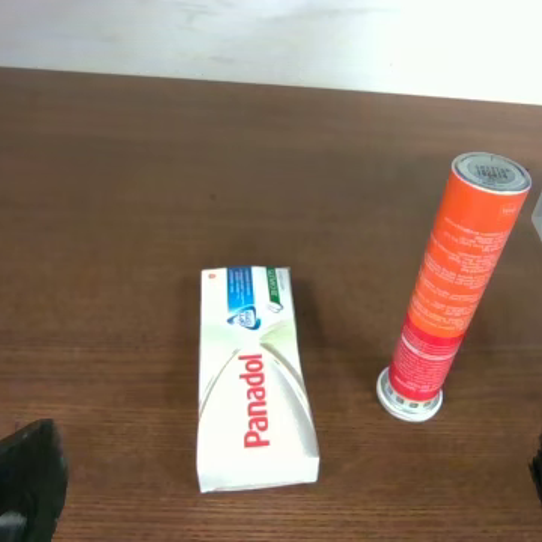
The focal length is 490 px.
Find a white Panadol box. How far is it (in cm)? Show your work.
Pixel: (255, 422)
Endpoints: (199, 380), (301, 375)
Span in the image = sqrt((301 - 199)^2 + (380 - 375)^2) = 102 px
Real span: about 4.7 cm
Depth = focal length * real span / span in the image = 490 * 4.7 / 102 = 22.6 cm
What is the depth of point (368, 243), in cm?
35.8
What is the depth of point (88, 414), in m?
0.238
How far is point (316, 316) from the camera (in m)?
0.300
